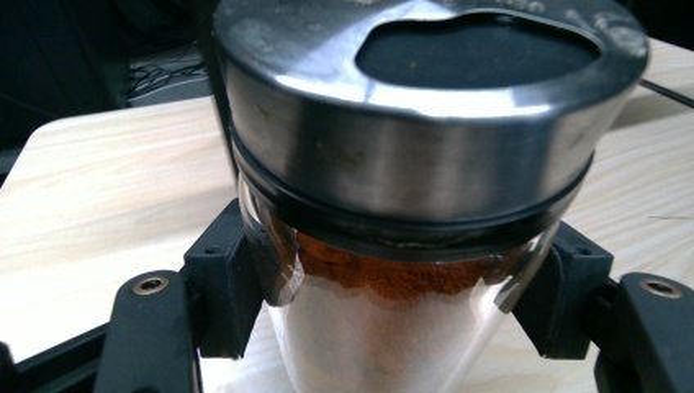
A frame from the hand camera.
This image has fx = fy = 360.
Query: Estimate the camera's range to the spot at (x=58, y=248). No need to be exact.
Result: About 24 cm
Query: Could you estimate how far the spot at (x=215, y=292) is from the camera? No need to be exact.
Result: About 7 cm
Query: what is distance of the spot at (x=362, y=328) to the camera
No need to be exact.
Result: About 7 cm
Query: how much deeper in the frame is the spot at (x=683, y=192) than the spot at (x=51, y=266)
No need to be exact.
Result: About 7 cm
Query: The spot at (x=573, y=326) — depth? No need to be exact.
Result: About 7 cm
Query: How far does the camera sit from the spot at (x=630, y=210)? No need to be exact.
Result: About 28 cm
